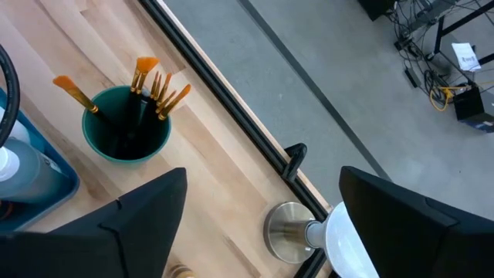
Input: lateral offset of the teal cup at 102,136 from the gripper fingers? Reply in plain English.
Output: Something like 0.179 m left.
Input: From the fingertips, how far forward (along the gripper axis) is the teal cup at 102,136? Reply in plain English.
Output: Something like 0.177 m.
